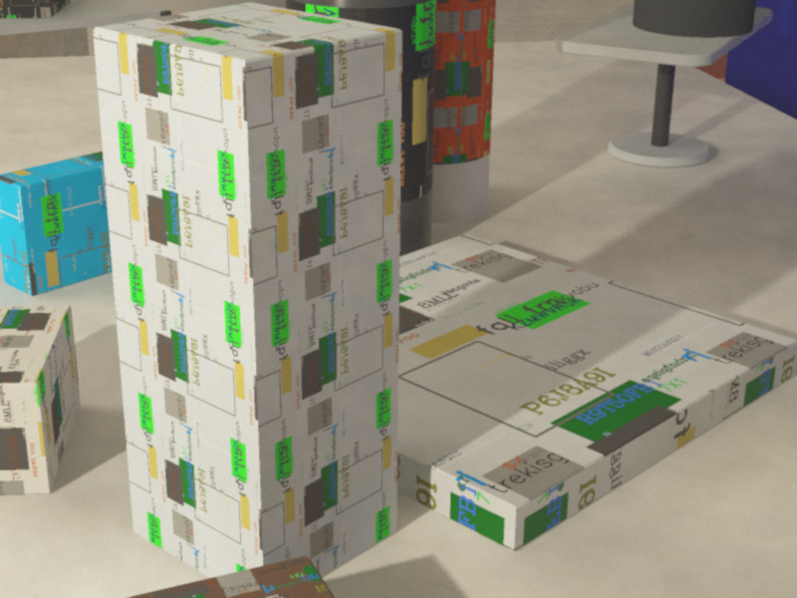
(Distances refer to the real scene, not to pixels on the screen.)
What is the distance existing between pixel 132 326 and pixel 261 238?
0.08m

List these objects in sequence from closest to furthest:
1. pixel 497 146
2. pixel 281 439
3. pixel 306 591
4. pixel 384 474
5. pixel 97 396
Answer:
1. pixel 306 591
2. pixel 281 439
3. pixel 384 474
4. pixel 97 396
5. pixel 497 146

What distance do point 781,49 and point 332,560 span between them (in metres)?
1.05

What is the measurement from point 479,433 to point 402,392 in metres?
0.05

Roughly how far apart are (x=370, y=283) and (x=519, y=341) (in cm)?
18.9

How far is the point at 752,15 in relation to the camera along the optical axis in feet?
3.05

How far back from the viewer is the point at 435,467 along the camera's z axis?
512mm

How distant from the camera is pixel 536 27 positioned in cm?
170.5

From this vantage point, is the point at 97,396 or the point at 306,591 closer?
the point at 306,591

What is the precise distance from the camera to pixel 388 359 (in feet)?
1.55

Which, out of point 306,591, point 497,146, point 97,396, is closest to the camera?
point 306,591

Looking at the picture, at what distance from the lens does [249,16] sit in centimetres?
44.8

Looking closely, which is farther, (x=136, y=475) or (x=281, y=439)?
(x=136, y=475)

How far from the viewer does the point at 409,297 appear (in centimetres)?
67.6

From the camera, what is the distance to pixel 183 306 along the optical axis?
437 mm

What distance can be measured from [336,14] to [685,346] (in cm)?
26.6

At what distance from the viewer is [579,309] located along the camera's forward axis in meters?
0.66

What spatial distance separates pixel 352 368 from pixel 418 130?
0.32 metres

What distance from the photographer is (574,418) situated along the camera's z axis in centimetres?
55.2

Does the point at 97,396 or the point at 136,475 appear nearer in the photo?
the point at 136,475

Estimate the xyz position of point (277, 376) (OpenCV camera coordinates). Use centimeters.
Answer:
(-4.0, 2.6, 42.8)

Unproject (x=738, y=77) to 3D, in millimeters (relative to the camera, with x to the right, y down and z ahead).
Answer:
(387, -252, 1459)

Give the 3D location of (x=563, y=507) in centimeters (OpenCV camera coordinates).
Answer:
(6.6, 8.3, 51.0)
